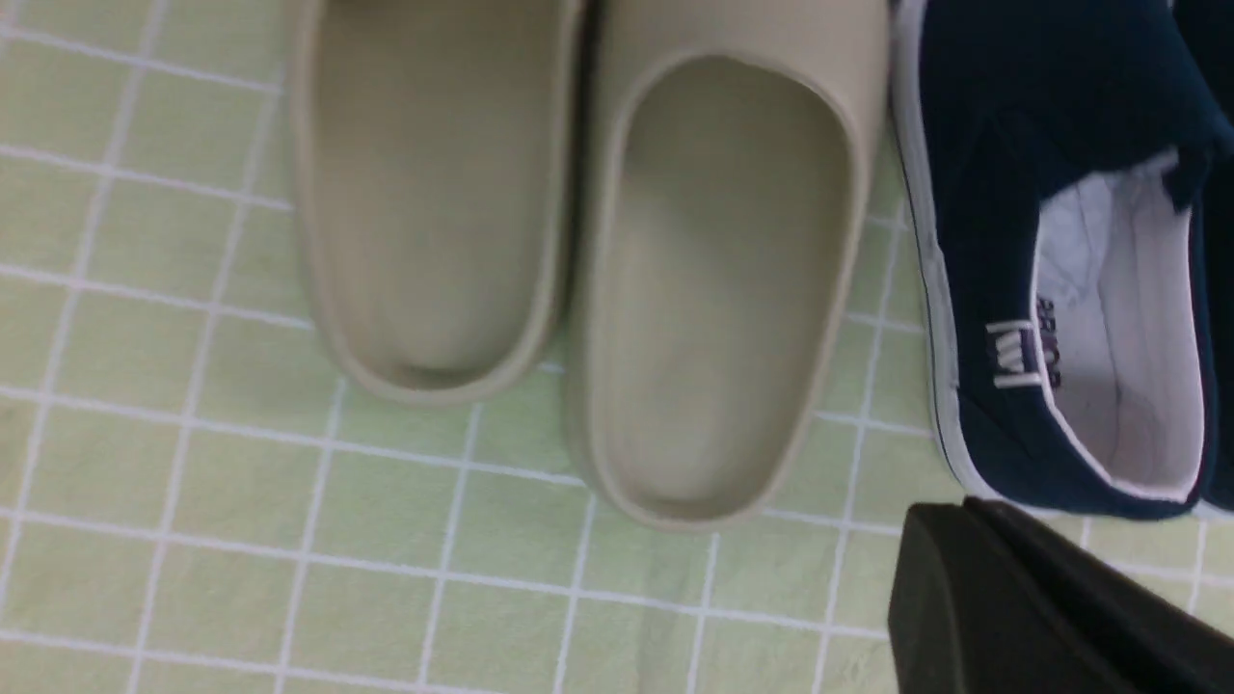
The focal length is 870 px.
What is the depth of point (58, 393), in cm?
29.7
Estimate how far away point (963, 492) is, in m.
0.328
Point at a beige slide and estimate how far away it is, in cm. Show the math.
Pixel: (735, 128)
Opposite edges: (582, 250), (851, 270)
Size in the image = sqrt((851 - 582)^2 + (270 - 250)^2) = 270 px
Actual size: about 9.4 cm
Depth = focal length * actual size / size in the image = 870 * 9.4 / 270 = 30.3 cm
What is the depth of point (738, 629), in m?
0.317
